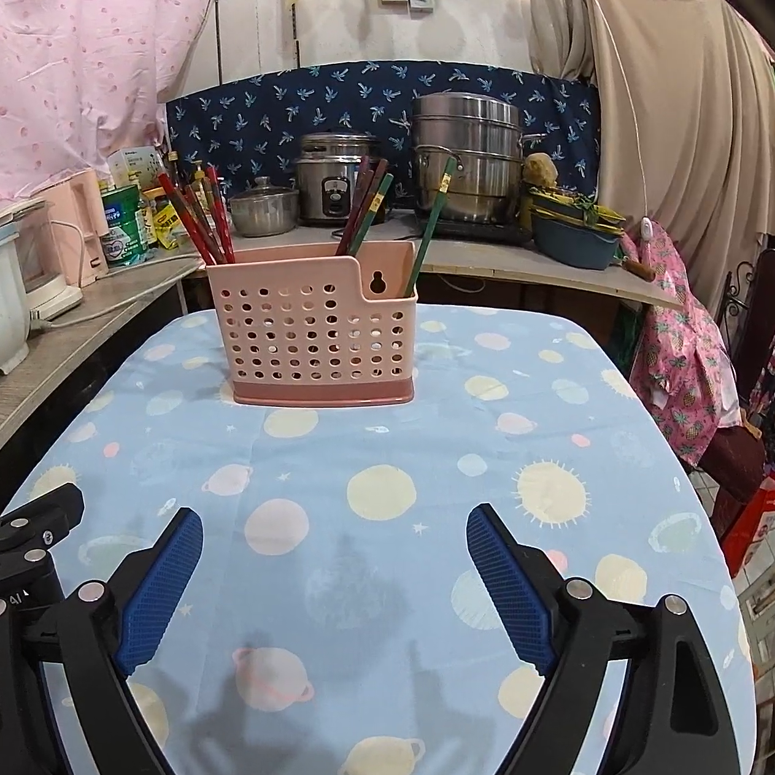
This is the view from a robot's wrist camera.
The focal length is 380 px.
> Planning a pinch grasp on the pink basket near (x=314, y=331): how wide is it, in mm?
180 millimetres.
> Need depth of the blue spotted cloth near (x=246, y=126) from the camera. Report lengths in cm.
97.7 centimetres.
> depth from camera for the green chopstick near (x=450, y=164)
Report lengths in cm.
29.2 centimetres.
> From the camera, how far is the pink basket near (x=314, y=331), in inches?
13.1 inches.
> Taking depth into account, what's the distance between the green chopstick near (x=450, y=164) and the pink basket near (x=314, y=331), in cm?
20.9 centimetres.
